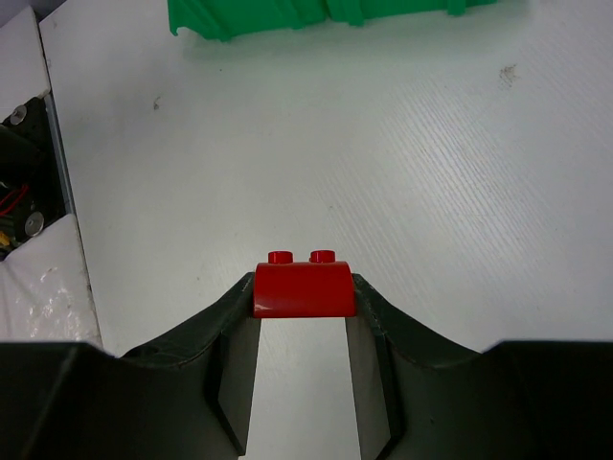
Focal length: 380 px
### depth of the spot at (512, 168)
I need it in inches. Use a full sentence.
The spot at (512, 168) appears at a camera distance of 11in.

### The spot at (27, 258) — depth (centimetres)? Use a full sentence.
In this image, the depth of the spot at (27, 258) is roughly 44cm.

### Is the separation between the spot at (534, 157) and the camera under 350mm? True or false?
true

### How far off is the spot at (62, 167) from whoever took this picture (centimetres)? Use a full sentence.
Seen from the camera, the spot at (62, 167) lies at a depth of 46cm.

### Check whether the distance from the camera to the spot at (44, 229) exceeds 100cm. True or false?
false

